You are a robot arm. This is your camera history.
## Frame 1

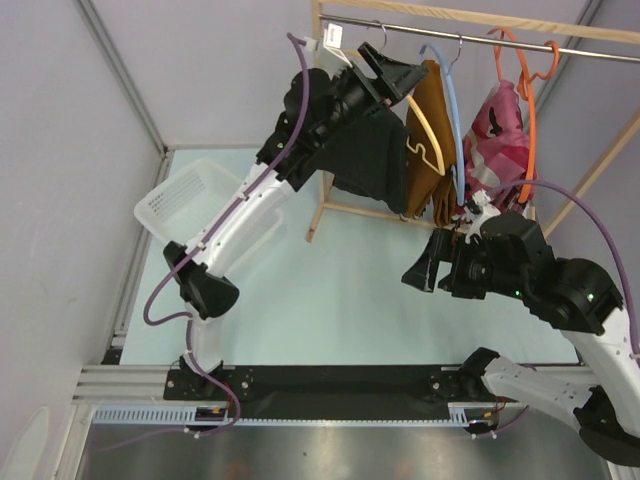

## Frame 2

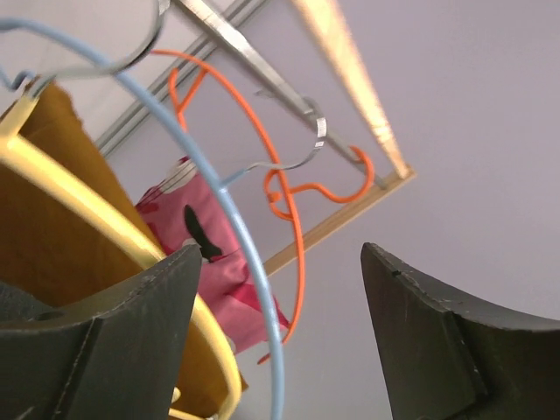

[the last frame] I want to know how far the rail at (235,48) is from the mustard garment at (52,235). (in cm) roughly 19.7 centimetres
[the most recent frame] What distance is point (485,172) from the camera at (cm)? Roughly 54.1 centimetres from the viewpoint.
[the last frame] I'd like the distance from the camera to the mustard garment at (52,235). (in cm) The camera is 24.0 centimetres from the mustard garment at (52,235).
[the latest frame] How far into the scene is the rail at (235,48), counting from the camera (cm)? It's about 13.3 centimetres away.
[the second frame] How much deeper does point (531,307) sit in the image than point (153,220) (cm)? 18.5 centimetres, approximately.
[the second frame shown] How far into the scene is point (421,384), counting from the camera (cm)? About 8.6 centimetres.
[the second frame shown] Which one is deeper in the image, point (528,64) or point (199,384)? Probably point (528,64).
